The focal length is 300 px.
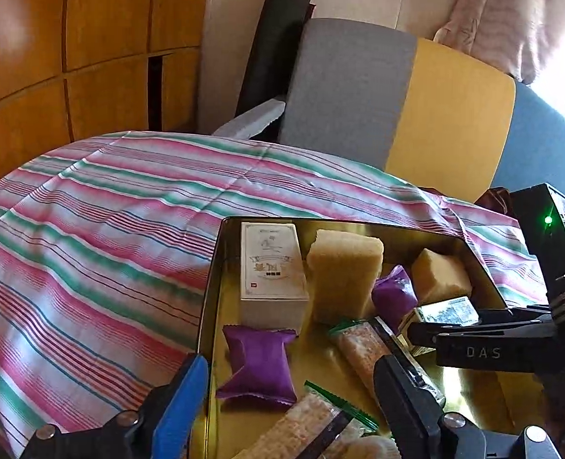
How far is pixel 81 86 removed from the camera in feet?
2.152

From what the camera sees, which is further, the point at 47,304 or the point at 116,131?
the point at 116,131

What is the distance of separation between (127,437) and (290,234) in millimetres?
232

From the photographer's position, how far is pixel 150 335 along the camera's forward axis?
230mm

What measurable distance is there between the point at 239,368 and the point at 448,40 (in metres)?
1.277

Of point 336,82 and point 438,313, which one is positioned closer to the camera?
point 438,313

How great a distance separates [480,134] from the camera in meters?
0.826

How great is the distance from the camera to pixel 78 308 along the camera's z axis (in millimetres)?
239

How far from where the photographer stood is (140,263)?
0.298 meters

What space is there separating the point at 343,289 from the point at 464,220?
0.445 meters

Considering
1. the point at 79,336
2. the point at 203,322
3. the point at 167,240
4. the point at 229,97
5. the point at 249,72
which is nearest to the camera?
the point at 203,322

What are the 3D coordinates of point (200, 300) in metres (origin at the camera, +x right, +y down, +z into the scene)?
(-0.077, 0.065, 0.270)

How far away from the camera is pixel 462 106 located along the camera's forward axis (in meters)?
0.818

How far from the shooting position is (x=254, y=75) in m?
1.032

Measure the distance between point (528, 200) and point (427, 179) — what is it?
904 millimetres

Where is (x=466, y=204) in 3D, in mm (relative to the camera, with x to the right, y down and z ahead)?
(398, -68, 572)

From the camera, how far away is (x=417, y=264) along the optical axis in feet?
1.009
